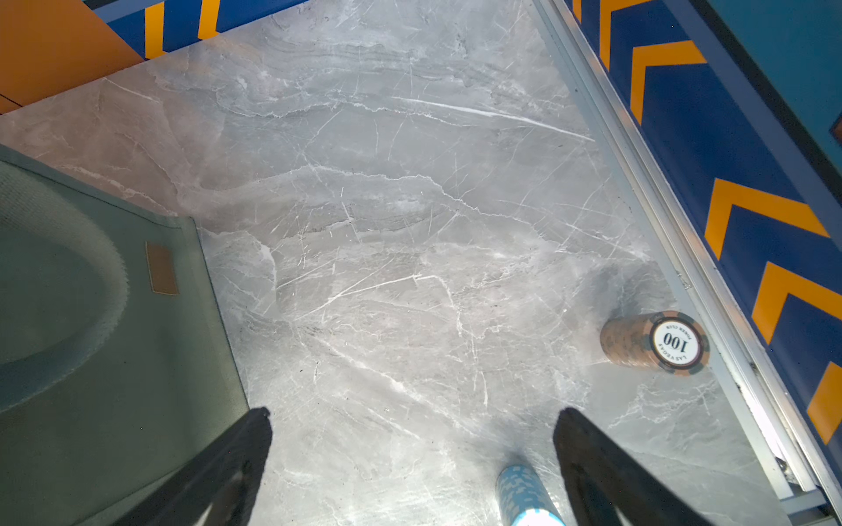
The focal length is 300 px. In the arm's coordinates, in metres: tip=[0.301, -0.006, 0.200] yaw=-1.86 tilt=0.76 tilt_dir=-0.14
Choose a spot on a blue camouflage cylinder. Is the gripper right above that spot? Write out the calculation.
Blue camouflage cylinder: at (527, 508)
Where the gripper would land: (441, 377)
Offset right in the image ≈ 0.057 m
Offset up in the image ≈ -0.069 m
Image right, in the arm's axes = (cos(yaw), sin(yaw)) = (cos(-1.86), sin(-1.86)) = (-0.285, -0.958)
Image up, in the arm's axes = (-sin(yaw), cos(yaw)) = (0.958, -0.285)
Move = offset right · image right + offset up · image up = 0.057 · (-0.285, -0.958) + (-0.069) · (0.958, -0.285) = (-0.082, -0.035) m
Target = tip + move = (0.301, -0.006) + (-0.082, -0.035) = (0.219, -0.041) m
Distance to move = √((-0.082)² + (-0.035)²) = 0.089 m
Lined up (within 0.02 m)? 0.089 ≥ 0.02, so no
